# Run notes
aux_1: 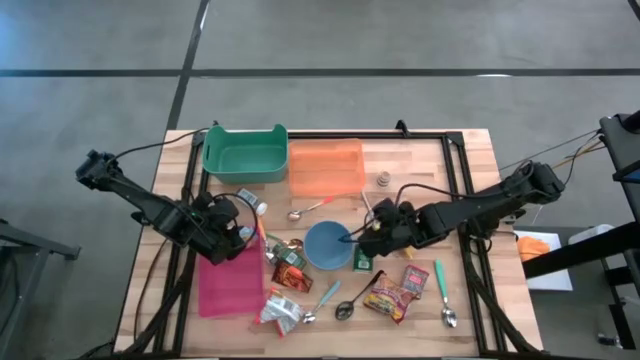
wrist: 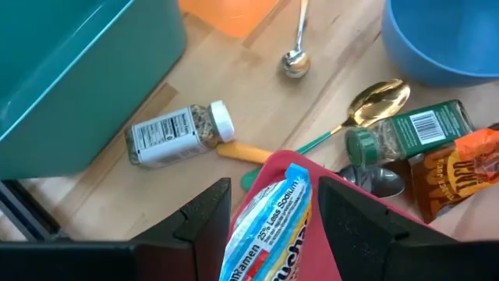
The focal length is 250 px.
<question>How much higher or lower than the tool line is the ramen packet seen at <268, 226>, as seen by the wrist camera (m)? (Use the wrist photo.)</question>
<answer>0.050 meters down relative to the gripper axis.</answer>
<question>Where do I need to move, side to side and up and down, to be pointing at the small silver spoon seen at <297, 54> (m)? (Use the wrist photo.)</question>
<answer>0.042 meters to the right and 0.052 meters up to line up with the small silver spoon seen at <297, 54>.</answer>
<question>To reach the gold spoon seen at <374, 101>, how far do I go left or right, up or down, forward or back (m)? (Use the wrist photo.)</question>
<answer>0.117 meters to the right, 0.006 meters up and 0.163 meters forward, gripper frame.</answer>
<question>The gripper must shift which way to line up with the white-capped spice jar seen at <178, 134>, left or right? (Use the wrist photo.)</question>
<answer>Hmm, left.</answer>
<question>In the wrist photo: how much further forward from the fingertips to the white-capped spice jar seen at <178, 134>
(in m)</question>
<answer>Around 0.143 meters to go.</answer>
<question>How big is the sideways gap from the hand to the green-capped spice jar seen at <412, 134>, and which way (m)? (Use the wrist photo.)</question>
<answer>My estimate is 0.138 meters to the right.</answer>
